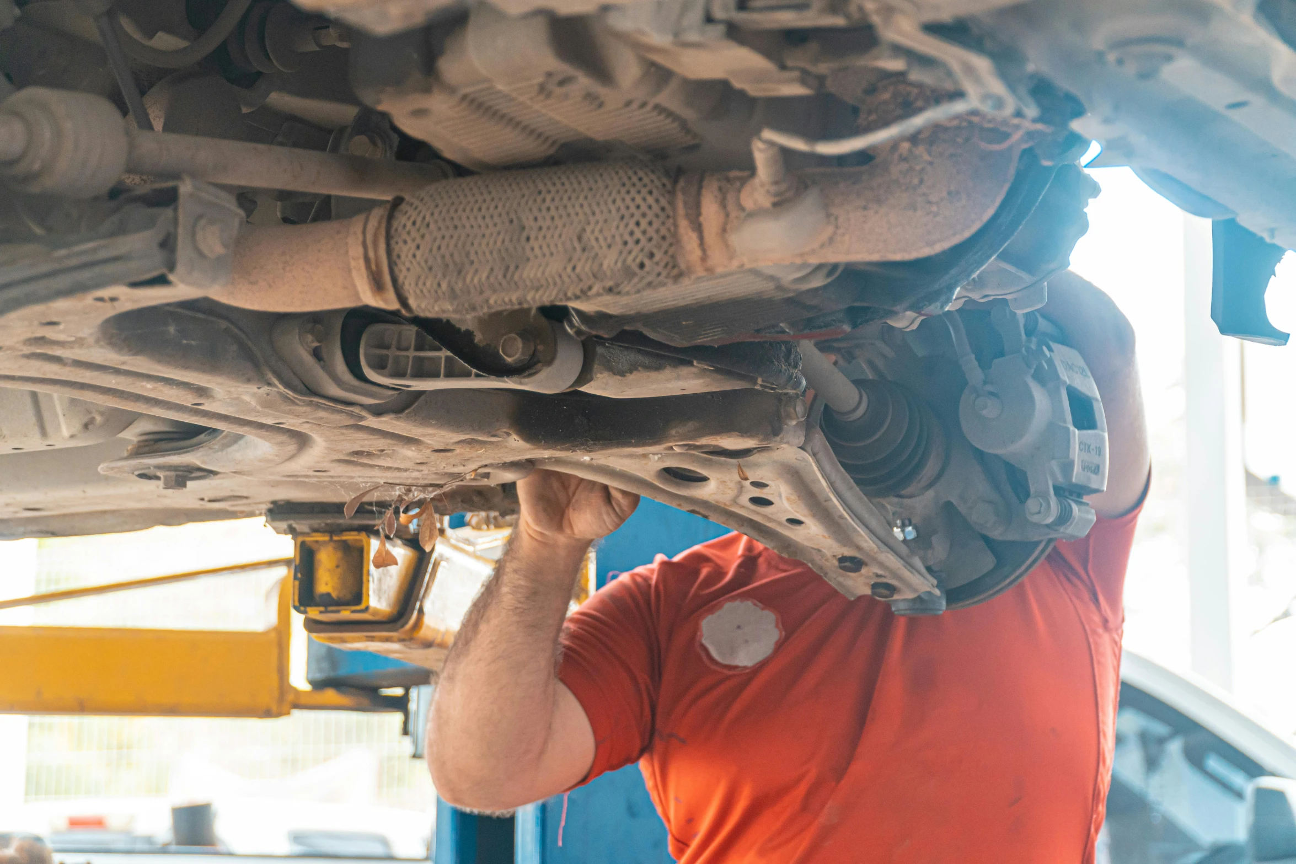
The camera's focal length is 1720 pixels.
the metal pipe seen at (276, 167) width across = 2.5 centimetres.
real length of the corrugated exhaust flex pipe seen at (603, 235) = 45.8 centimetres.
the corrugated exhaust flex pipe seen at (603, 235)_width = 7.5 centimetres.
